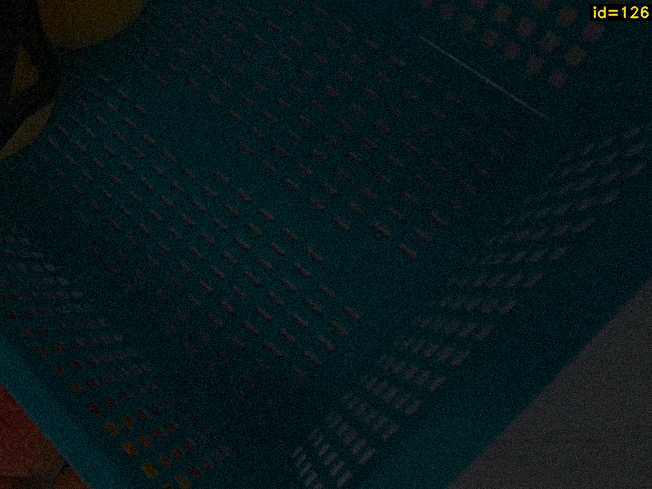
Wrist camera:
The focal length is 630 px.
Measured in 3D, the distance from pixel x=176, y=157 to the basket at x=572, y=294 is 7.8 inches.
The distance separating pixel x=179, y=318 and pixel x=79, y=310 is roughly 2.1 inches.
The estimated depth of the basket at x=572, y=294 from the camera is 8.6 inches.
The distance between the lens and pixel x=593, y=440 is 12.3 inches.
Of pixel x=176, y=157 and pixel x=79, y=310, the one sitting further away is pixel x=176, y=157.
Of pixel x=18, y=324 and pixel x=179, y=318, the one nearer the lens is pixel x=18, y=324.
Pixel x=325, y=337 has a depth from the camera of 12.5 inches.
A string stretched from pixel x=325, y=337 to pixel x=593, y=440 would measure 4.4 inches.
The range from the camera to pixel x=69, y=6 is 12.0 inches.
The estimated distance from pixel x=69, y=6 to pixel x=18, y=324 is 6.2 inches.
